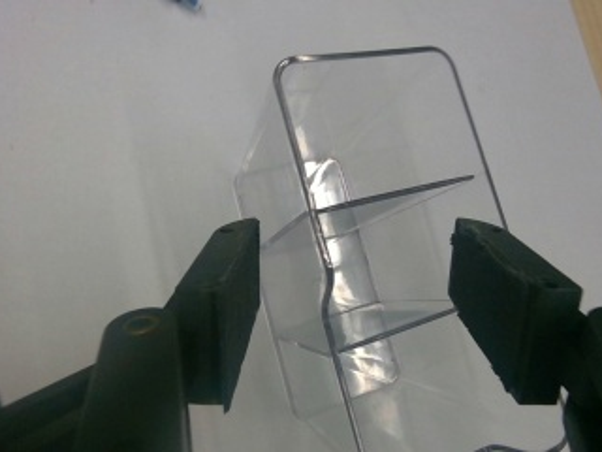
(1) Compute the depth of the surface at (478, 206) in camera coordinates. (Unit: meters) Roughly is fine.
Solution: Approx. 0.13m
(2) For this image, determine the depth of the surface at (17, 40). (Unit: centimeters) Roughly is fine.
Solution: Approx. 19cm
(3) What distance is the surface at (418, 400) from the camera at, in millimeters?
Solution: Approx. 213mm
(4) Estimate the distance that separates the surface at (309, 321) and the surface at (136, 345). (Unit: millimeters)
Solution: Approx. 77mm
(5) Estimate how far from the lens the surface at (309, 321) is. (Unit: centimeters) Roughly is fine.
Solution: Approx. 13cm
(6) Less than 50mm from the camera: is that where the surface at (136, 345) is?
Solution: No
